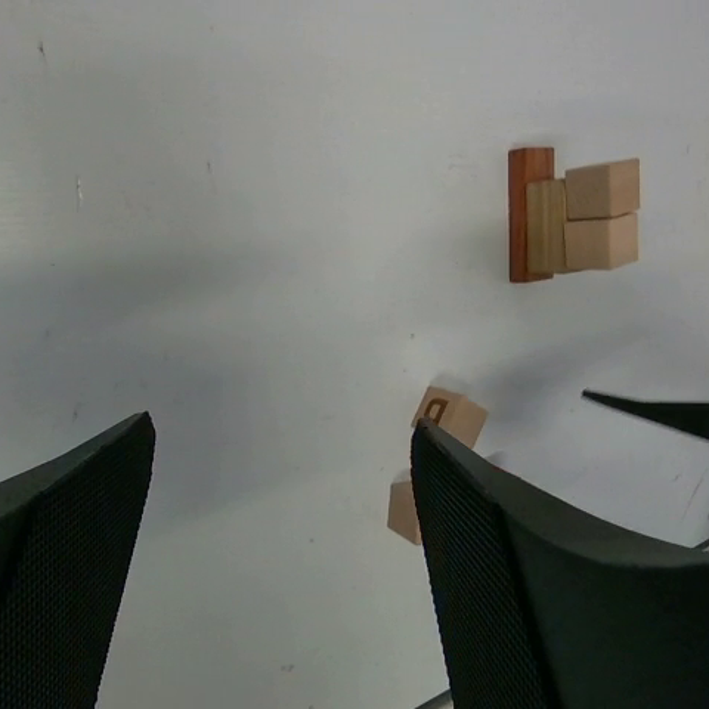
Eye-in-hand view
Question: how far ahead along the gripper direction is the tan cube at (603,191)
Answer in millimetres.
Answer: around 207 millimeters

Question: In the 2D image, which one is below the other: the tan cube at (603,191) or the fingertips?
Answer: the fingertips

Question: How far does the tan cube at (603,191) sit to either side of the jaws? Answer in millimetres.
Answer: right by 179 millimeters

